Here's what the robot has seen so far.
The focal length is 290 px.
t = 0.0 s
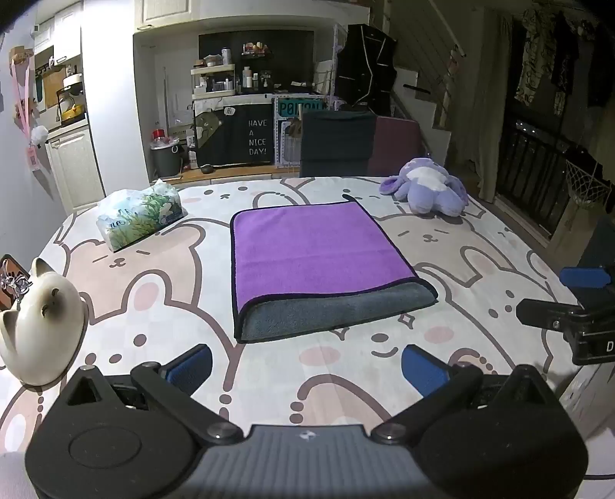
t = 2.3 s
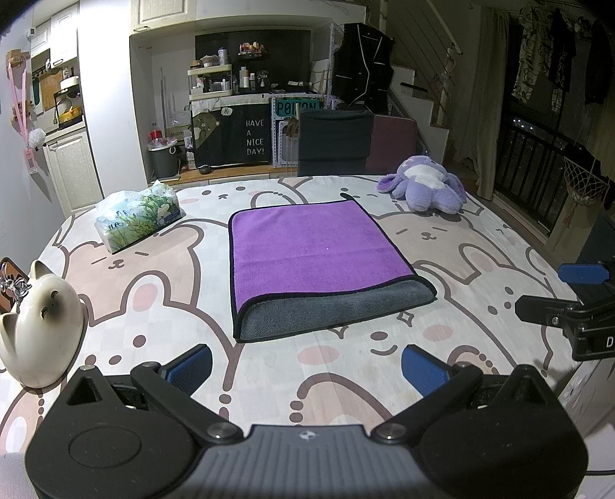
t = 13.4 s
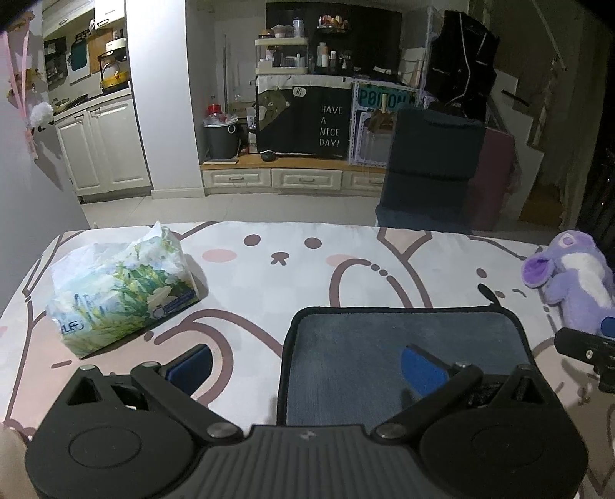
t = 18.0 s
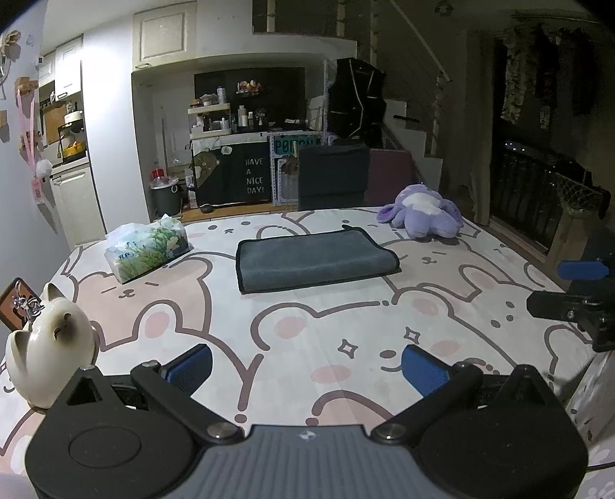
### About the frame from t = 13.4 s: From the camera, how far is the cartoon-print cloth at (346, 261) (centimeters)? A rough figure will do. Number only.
38

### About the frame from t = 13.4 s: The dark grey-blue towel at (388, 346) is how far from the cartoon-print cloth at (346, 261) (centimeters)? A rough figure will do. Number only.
14

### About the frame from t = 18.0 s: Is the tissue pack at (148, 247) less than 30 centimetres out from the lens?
no

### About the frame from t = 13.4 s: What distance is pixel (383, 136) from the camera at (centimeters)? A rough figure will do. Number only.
165

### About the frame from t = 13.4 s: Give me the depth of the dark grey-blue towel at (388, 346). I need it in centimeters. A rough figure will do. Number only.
28

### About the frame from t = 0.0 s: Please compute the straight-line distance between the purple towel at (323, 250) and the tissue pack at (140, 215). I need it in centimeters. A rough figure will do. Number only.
36

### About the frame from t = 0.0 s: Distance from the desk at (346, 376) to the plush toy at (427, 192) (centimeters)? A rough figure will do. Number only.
48

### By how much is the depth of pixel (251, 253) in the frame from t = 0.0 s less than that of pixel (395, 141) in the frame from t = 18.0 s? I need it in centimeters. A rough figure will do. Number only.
166

